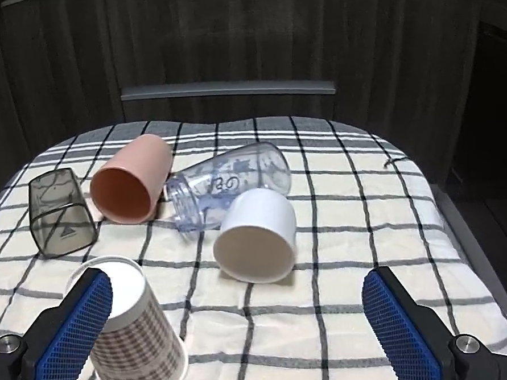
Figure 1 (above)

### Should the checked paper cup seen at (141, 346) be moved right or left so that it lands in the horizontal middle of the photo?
Right.

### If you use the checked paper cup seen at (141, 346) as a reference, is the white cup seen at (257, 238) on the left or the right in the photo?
Right.

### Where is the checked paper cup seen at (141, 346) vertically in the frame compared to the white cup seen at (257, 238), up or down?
Down.

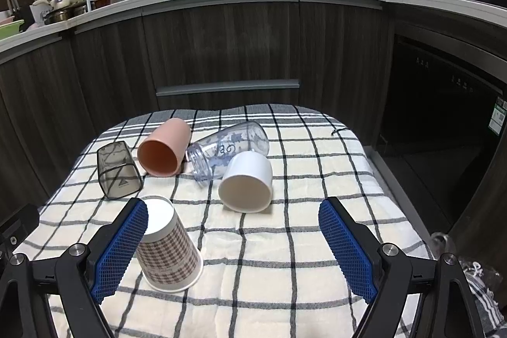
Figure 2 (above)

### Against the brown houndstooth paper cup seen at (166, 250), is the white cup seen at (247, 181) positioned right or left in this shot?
Right.

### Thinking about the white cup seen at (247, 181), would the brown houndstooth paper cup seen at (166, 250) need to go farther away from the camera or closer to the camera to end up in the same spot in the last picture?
Farther.

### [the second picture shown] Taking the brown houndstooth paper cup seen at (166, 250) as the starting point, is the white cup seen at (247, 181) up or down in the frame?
Up.

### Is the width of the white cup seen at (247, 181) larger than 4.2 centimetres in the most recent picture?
Yep.

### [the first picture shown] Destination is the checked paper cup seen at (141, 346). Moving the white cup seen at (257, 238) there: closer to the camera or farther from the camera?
Closer.

